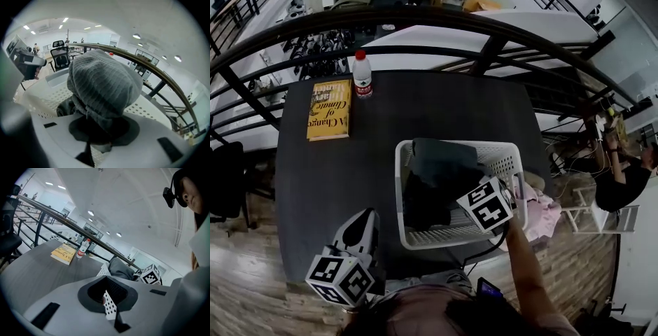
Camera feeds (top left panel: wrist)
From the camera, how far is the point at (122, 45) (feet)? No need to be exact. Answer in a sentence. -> The point at (122, 45) appears at a camera distance of 14 ft.
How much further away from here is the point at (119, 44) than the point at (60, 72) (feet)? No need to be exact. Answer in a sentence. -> Along the optical axis, the point at (119, 44) is offset behind the point at (60, 72) by 13 ft.
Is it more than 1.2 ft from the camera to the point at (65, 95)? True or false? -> False.
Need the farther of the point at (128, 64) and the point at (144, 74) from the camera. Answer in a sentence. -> Ranking the point at (128, 64) and the point at (144, 74) by depth, the farther comes out as the point at (128, 64).
